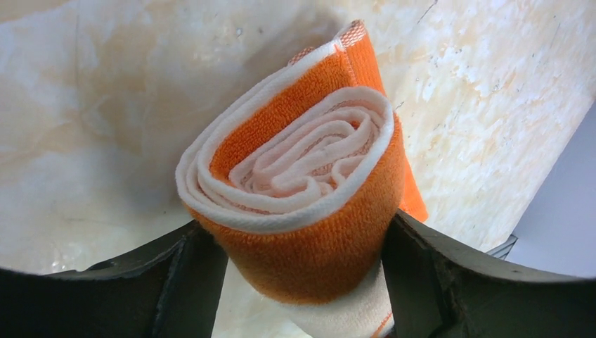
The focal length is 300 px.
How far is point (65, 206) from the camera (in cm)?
10.7
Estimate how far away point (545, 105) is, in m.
0.387
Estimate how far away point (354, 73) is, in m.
0.139
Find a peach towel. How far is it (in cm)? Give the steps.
Position in the image: (294, 177)
Edge pixels: (239, 269), (403, 148)
Apparent span = sqrt((403 - 239)**2 + (269 - 148)**2) = 204 px
Actual span ~ 7.5 cm
Distance from the camera = focal length * actual span / apparent span = 300 * 7.5 / 204 = 11.0 cm
